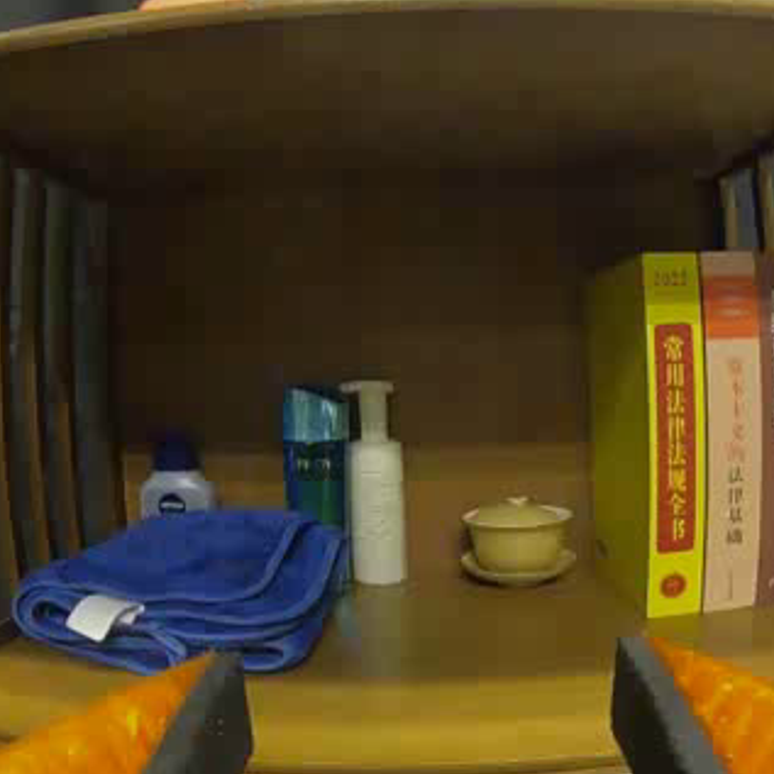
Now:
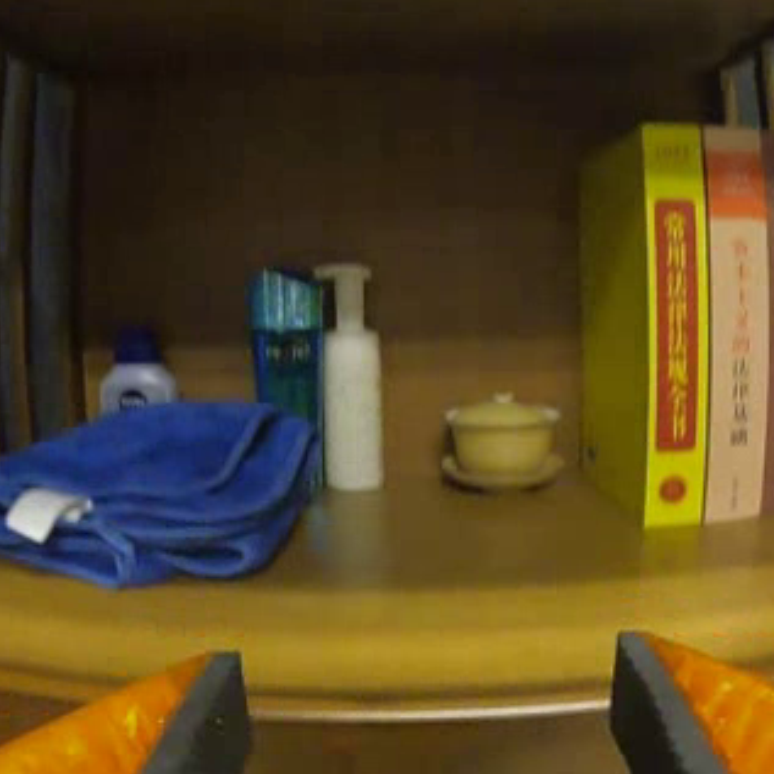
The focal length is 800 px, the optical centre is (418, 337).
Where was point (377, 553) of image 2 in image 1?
[403, 645]
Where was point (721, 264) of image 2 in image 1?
[717, 381]
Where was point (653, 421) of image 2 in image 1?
[654, 525]
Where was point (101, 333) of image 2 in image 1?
[139, 438]
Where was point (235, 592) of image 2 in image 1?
[275, 684]
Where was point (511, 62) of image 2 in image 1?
[520, 178]
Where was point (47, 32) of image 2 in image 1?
[83, 160]
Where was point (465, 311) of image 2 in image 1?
[481, 418]
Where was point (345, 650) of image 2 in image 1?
[377, 740]
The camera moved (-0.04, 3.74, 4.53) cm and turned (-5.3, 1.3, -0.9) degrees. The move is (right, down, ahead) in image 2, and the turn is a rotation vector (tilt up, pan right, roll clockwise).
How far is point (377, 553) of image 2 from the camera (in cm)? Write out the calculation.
Same point in image 1: (403, 645)
Lens distortion: too large to triangulate
Estimated depth ~ 42.3 cm
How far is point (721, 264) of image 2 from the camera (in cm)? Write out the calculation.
Same point in image 1: (717, 381)
Lens distortion: too large to triangulate
Estimated depth ~ 45.0 cm
